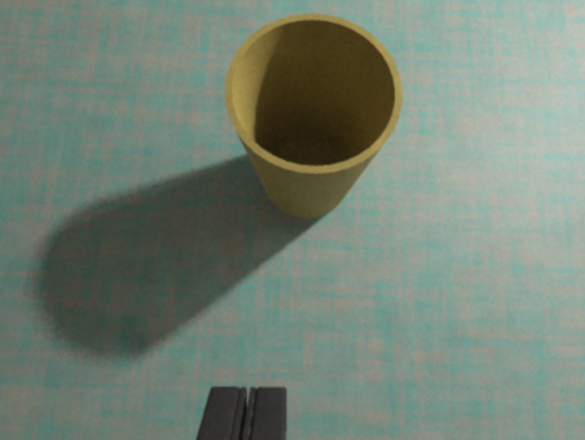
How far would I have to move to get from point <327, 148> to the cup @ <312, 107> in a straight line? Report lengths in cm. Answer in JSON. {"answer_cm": 3.4}
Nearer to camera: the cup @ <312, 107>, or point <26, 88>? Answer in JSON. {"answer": "cup @ <312, 107>"}
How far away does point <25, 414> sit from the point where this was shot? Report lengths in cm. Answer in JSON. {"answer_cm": 25.7}
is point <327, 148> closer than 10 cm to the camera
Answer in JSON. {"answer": false}
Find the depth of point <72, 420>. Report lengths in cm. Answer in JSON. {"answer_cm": 25.6}
